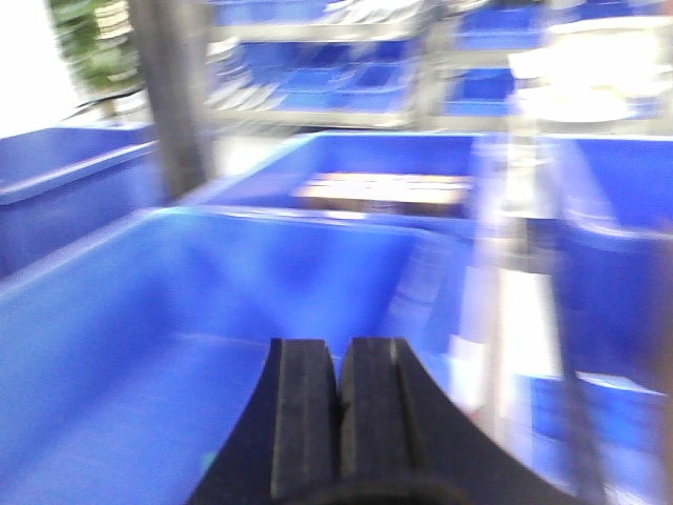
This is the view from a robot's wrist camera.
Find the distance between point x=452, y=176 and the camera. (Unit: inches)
The z-distance from the camera to point x=452, y=176 is 36.3 inches.
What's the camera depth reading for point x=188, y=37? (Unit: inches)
The depth of point x=188, y=37 is 31.2 inches.
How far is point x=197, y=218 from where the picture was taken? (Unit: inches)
In camera coordinates, point x=197, y=218 has a depth of 22.3 inches.
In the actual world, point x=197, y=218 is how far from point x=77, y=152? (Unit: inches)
Going straight from point x=197, y=218 to point x=77, y=152 covers 24.3 inches.
